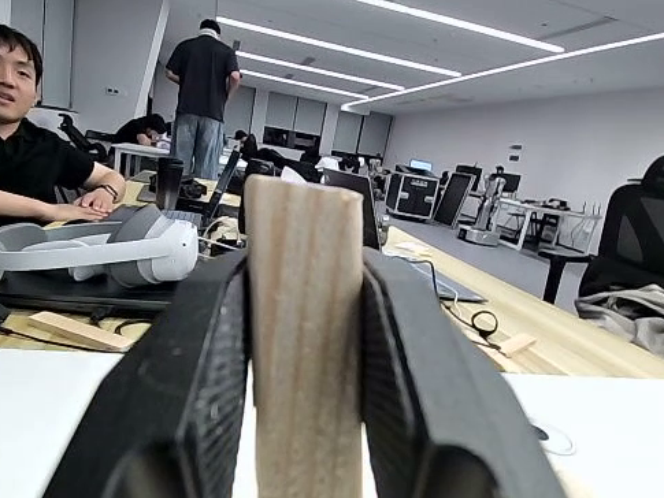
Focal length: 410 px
**Estimate depth: pixel (282, 346).**
8.2 cm

**Camera-to-pixel (589, 412) range?**
52.7 cm

**What's the distance to pixel (329, 357) from the camera position?**
8.3 cm

**Report the depth value at pixel (281, 259).**
8.0 cm

**Is pixel (551, 448) nearer the camera than pixel (337, 203), or is it the reverse?**
pixel (337, 203)

**I need to know: is pixel (21, 75) over 47 cm from the camera?**
yep

